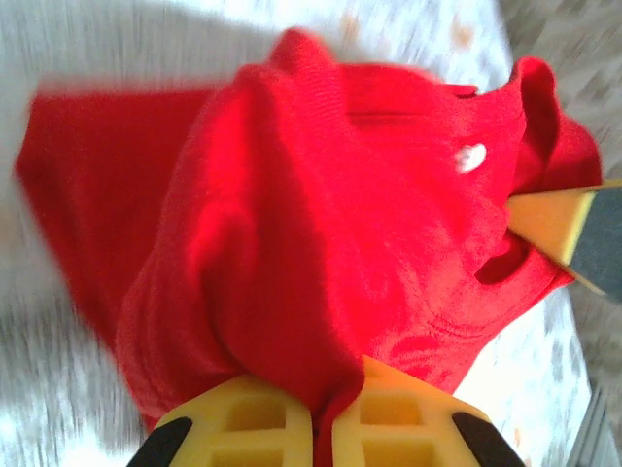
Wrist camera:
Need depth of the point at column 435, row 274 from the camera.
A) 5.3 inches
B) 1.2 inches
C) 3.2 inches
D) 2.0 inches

A

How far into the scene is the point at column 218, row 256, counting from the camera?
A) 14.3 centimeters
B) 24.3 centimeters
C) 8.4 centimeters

C

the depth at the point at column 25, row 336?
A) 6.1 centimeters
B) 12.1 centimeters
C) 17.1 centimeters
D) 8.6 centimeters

B

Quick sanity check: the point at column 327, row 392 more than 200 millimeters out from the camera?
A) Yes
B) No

B

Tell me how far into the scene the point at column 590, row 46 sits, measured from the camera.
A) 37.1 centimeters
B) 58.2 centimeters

B

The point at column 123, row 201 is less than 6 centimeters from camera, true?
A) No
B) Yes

A

